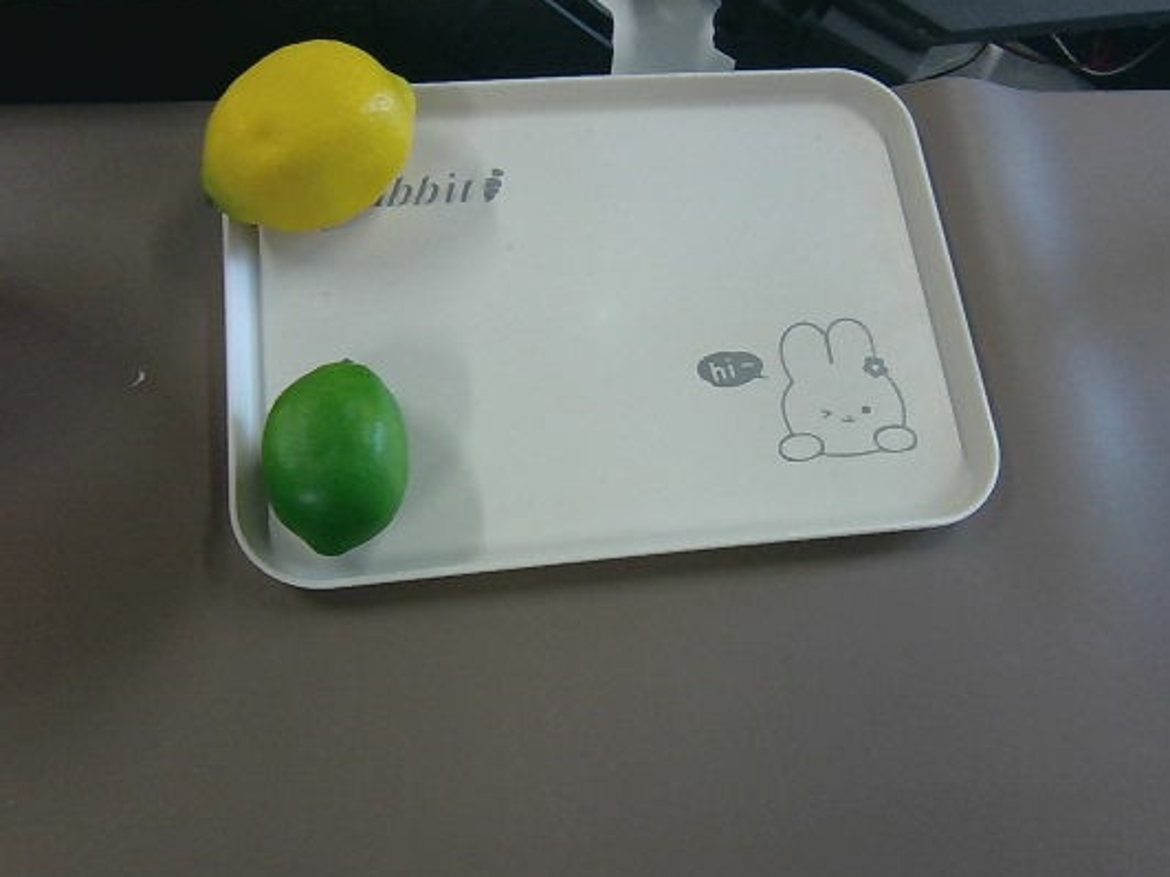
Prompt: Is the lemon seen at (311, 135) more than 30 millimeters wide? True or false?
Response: True.

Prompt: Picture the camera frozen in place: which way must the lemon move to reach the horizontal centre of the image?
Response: right

